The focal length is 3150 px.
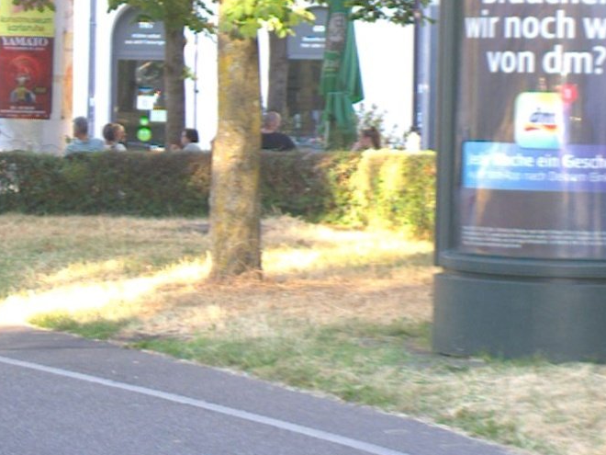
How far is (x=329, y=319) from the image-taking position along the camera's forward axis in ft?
64.8

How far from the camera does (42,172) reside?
36.5m

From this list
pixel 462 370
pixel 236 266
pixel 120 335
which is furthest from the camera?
pixel 236 266

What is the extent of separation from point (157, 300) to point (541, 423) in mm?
7848

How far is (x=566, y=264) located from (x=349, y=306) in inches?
171

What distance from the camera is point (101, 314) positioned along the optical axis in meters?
20.8

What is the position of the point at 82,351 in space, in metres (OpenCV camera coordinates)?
(-1.34, 0.74, 19.01)

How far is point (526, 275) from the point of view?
17.1m

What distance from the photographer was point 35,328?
20.8 meters

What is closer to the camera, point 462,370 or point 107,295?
point 462,370

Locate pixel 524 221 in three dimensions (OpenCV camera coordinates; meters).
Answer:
(1.20, -0.03, 17.12)

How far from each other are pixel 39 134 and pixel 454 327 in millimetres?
25204

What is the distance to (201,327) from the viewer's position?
2007 centimetres

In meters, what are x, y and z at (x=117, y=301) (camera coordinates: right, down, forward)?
(-1.29, 0.50, 21.78)

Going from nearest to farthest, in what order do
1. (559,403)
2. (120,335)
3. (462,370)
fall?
(559,403) < (462,370) < (120,335)

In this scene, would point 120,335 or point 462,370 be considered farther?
point 120,335

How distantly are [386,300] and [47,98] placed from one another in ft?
74.5

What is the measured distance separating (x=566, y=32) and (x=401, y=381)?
212cm

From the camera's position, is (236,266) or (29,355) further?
(236,266)

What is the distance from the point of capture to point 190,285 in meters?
22.5

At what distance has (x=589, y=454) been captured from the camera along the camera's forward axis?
522 inches

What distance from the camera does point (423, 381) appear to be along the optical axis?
16.2 metres

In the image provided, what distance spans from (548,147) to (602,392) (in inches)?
90.3
